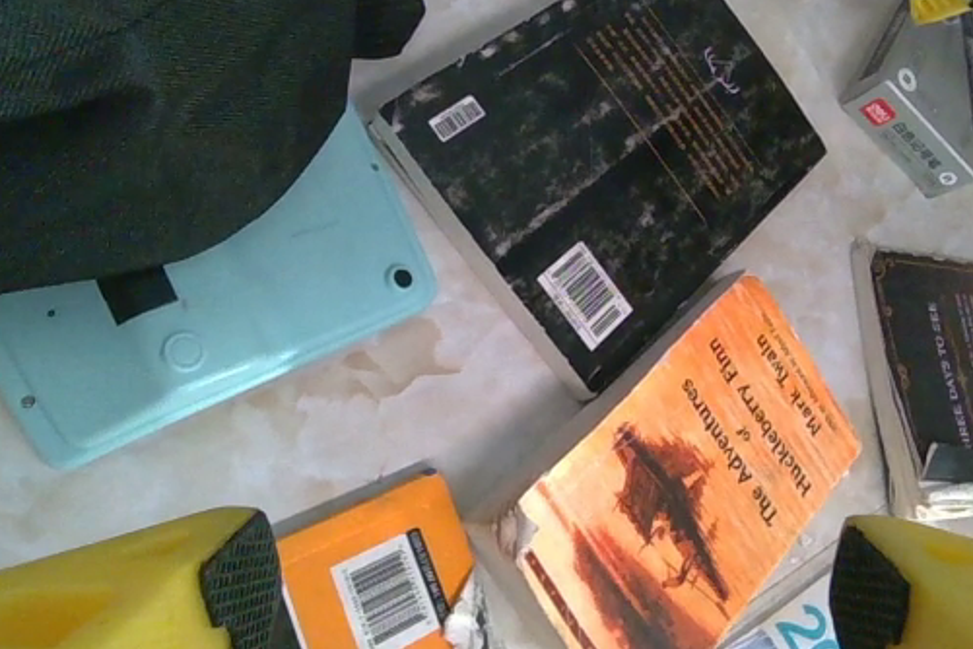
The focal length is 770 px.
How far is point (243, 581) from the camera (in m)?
0.086
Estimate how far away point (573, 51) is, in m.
0.352
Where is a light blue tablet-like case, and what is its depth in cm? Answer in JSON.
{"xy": [214, 307], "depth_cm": 24.3}
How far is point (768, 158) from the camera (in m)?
0.395
